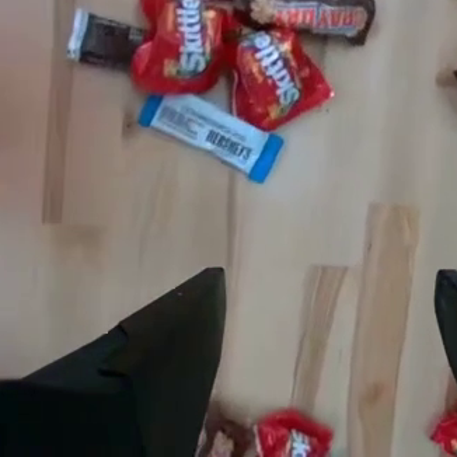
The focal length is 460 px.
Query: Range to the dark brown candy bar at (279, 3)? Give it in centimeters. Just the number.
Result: 28.9
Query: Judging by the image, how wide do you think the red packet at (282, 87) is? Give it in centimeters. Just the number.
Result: 5.5
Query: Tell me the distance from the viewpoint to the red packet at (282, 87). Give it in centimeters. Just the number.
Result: 29.4
